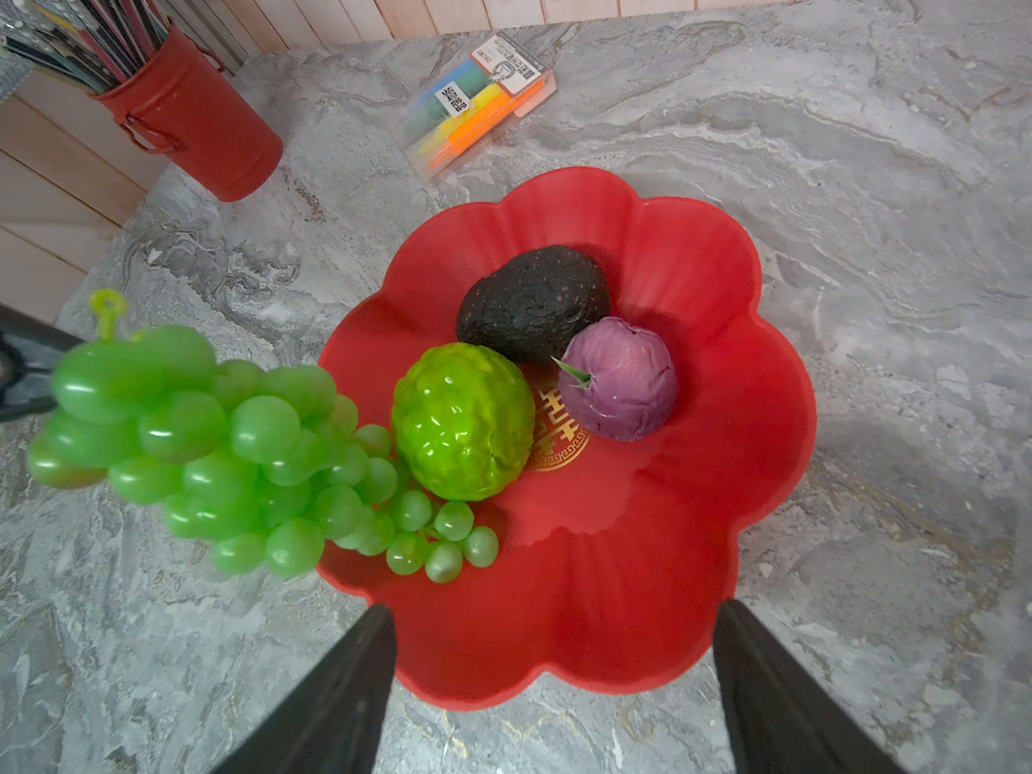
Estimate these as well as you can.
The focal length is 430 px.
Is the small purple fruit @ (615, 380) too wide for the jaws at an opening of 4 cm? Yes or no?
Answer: yes
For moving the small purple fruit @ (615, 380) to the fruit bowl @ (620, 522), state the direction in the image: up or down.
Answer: down
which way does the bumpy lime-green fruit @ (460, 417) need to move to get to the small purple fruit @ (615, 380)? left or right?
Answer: right
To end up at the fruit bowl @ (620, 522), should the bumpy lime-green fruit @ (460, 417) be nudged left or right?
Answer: right
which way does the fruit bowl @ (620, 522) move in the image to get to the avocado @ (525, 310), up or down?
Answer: up
